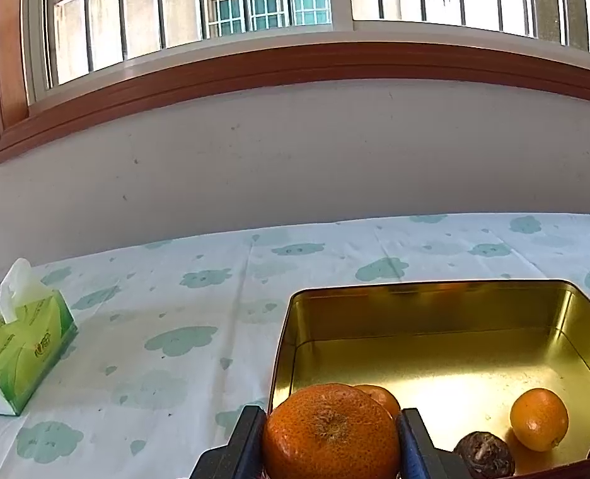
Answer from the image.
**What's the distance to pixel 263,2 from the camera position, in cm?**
78.1 centimeters

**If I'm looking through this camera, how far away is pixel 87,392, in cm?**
28.0 centimeters

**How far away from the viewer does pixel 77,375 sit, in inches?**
12.0 inches

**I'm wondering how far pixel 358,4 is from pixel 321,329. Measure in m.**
0.792 meters

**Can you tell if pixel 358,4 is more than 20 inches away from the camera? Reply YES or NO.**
YES

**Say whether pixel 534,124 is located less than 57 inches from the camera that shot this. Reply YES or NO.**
YES

